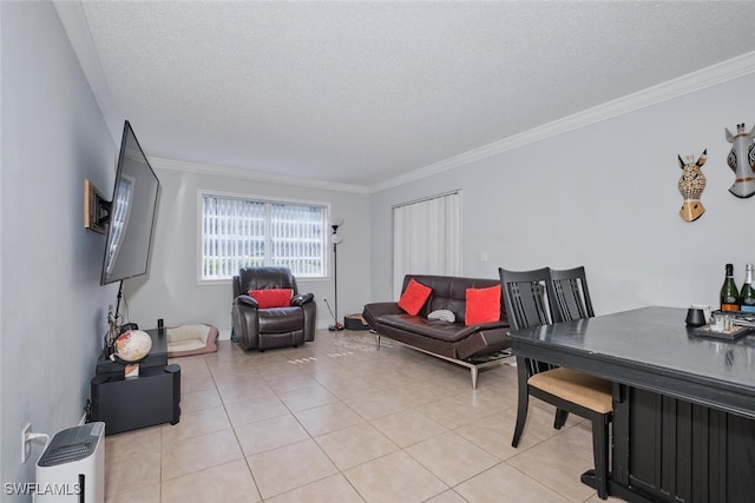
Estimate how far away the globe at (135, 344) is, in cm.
228.7
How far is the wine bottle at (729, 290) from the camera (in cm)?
218.2
